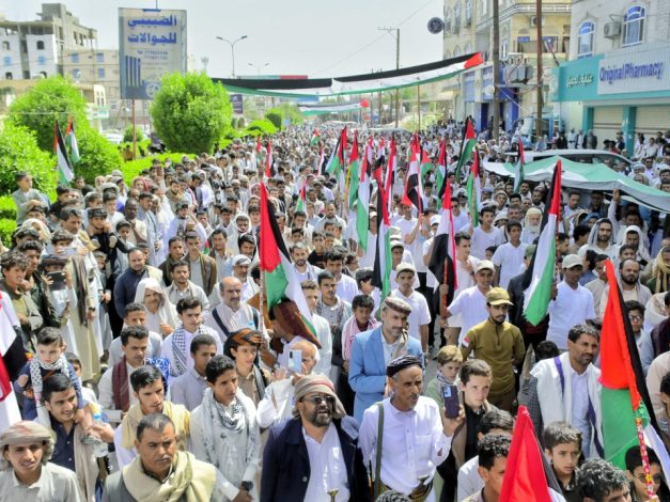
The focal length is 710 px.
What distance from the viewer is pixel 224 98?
24.9 metres

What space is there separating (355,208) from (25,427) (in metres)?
8.68

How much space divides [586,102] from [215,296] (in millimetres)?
24887

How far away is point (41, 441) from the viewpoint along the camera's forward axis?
3373 mm

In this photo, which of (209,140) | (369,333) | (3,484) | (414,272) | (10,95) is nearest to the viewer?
(3,484)

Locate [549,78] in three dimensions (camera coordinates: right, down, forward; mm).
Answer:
(9974, -8014, 32697)

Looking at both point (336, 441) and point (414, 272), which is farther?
point (414, 272)

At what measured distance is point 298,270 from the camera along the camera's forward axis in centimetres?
674

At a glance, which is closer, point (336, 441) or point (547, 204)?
point (336, 441)

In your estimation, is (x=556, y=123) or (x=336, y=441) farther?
(x=556, y=123)

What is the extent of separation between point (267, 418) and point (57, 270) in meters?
3.11

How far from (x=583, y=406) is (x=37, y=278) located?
450cm

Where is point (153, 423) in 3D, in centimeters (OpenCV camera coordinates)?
(-84, 80, 326)

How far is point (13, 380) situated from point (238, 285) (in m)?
1.72

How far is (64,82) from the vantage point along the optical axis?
18460 mm

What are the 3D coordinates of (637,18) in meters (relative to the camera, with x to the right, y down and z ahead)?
(10.51, -8.08, 24.46)

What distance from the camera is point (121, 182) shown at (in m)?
11.2

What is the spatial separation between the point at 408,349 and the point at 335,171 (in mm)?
11545

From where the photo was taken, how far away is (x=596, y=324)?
514 cm

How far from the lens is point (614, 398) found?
3.89 m

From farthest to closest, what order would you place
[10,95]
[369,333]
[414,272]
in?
[10,95]
[414,272]
[369,333]

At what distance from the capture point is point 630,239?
25.2 ft

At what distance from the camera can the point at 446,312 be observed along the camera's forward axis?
659cm
